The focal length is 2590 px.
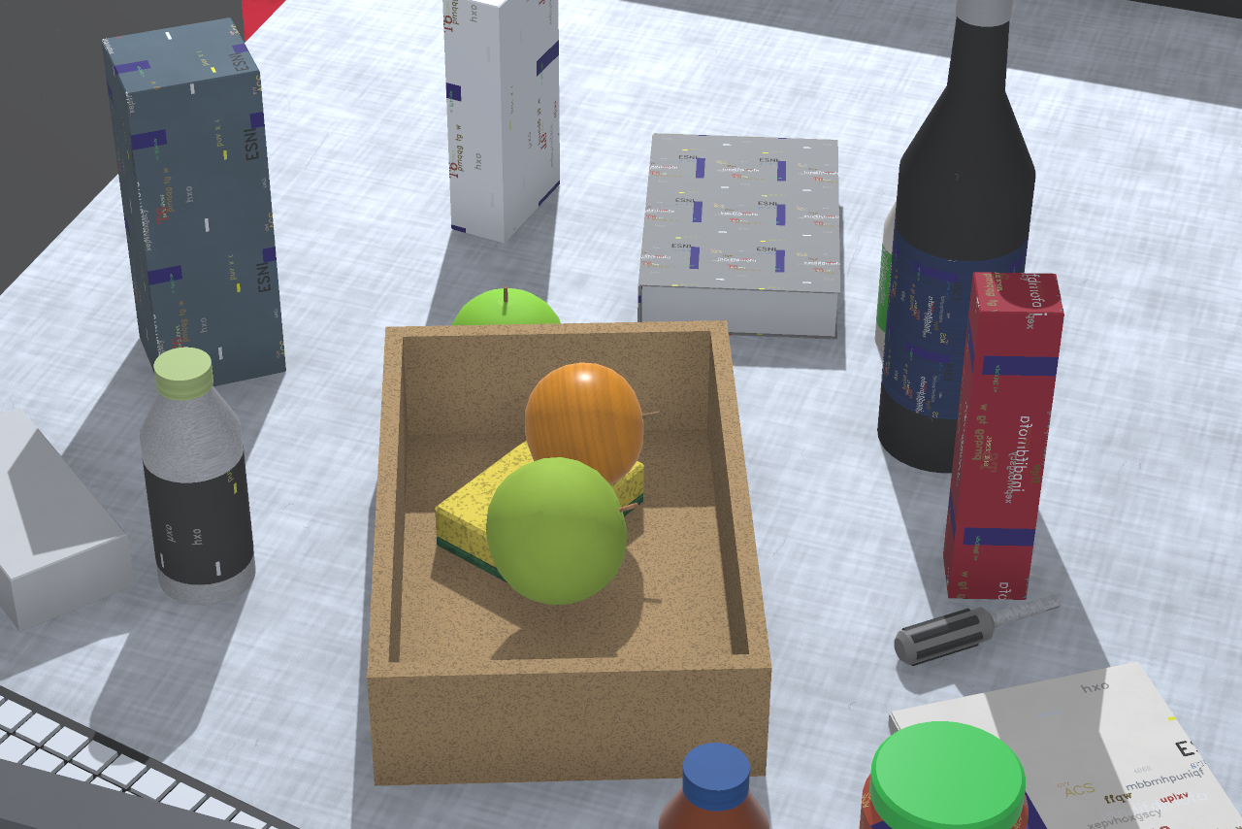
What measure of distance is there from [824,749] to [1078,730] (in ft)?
0.433

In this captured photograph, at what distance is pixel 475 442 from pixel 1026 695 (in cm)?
37.4

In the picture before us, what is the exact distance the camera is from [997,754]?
3.788ft

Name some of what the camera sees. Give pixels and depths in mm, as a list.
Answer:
- bottle (952,236): 1431 mm

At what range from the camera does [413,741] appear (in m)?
1.303

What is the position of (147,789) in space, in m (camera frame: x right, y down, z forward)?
(-0.237, 0.187, 1.294)

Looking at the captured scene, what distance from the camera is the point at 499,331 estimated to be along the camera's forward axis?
1.512 m

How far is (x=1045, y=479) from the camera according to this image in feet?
5.006

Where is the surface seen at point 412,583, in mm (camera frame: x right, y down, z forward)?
(-116, 94, 1442)

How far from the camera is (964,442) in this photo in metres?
1.379

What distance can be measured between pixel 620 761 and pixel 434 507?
242 millimetres

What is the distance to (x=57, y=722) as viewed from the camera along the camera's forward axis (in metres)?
1.336

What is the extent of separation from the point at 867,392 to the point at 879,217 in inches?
7.86

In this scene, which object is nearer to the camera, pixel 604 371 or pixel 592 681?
pixel 592 681

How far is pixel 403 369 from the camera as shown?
1.504 meters

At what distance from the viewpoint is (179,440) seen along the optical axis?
4.488 ft

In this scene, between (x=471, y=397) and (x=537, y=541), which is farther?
(x=471, y=397)

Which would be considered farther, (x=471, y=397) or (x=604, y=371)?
(x=471, y=397)
